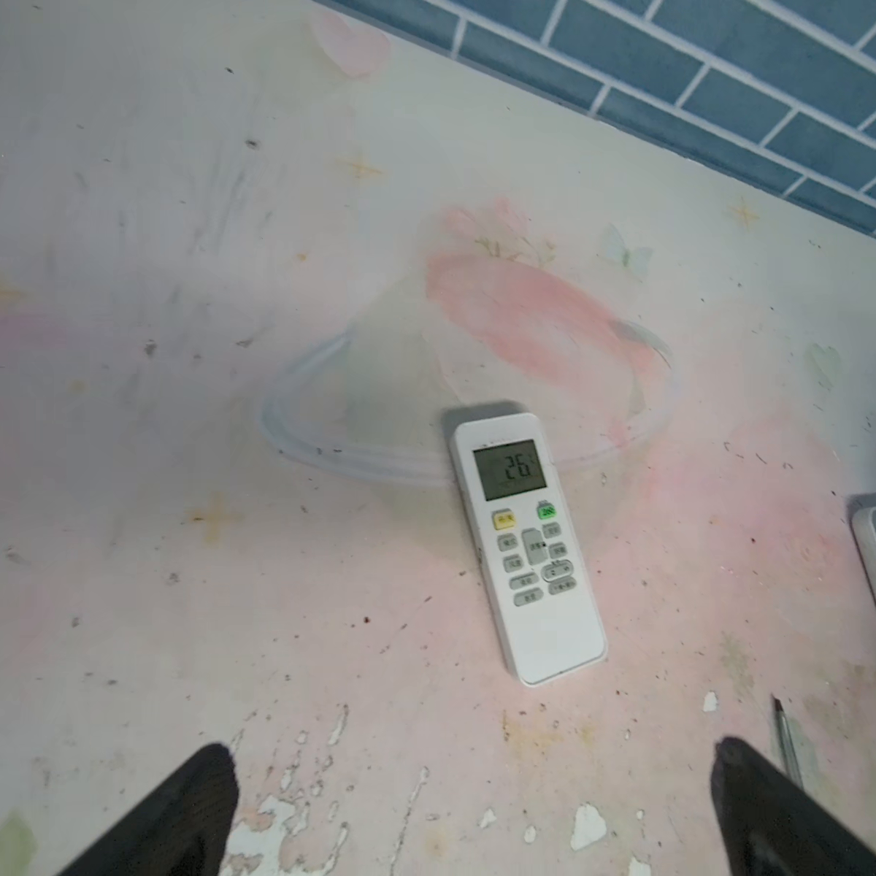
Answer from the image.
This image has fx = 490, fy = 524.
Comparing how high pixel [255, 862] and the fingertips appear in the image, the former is lower.
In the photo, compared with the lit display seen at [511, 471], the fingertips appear lower.
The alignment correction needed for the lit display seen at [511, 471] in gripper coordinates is 27 mm to the right and 30 mm down.
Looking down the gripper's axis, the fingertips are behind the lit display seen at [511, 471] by 181 mm.
